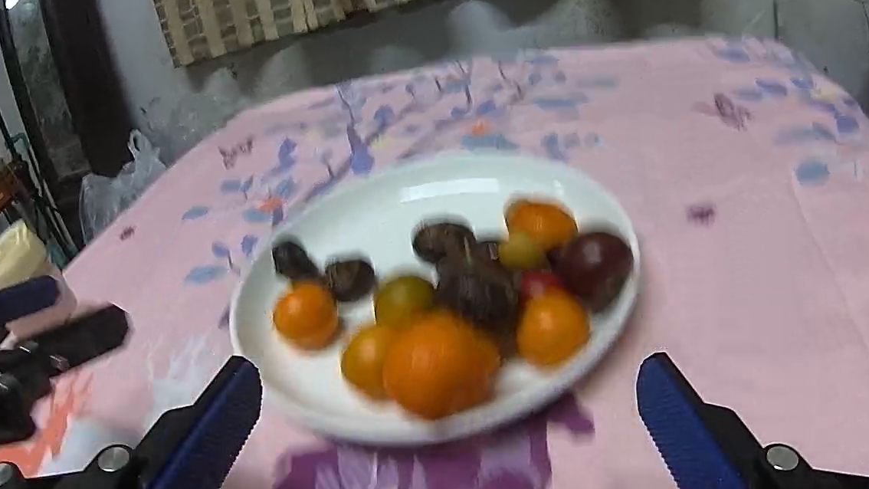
To tow the purple plum further from the centre of the photo, which side of it should the rope be tied to, right or left?
Answer: right
Starting from the middle of the photo, should the arm slide right or left to touch the purple plum?
Answer: right
